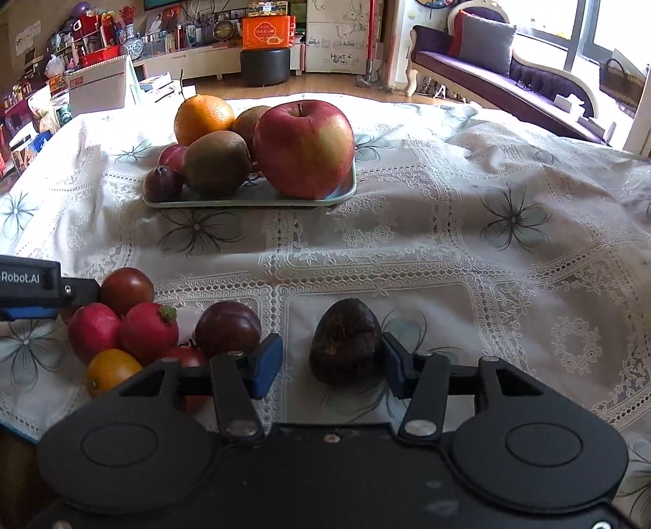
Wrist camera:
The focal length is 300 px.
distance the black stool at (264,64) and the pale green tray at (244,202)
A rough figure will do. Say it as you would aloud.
two hundred twenty-three centimetres
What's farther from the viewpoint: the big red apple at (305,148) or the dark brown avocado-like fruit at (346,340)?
the big red apple
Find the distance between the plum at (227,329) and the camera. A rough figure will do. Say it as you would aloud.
fifteen centimetres
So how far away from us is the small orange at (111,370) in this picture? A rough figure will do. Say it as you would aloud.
twelve centimetres
